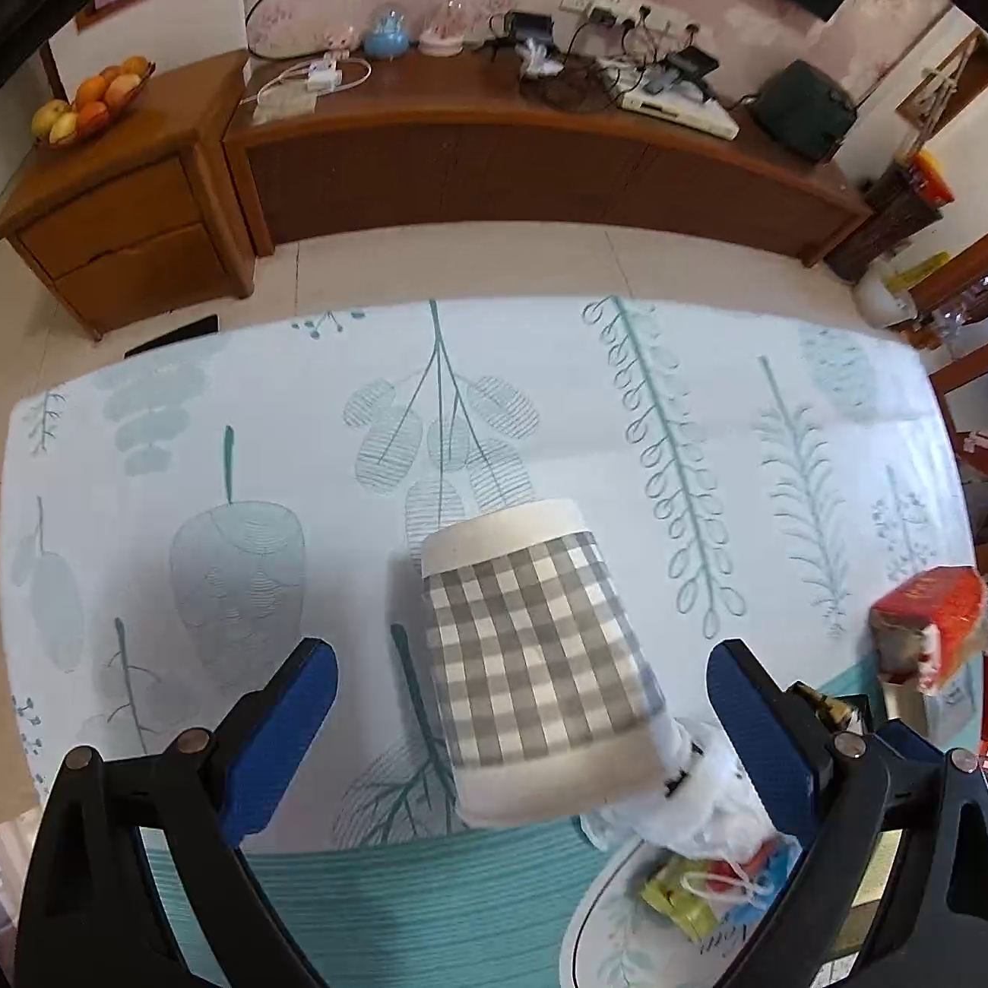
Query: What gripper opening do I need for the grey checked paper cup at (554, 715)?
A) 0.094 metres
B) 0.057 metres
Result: B
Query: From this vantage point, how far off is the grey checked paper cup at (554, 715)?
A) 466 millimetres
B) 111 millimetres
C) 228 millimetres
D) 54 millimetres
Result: B
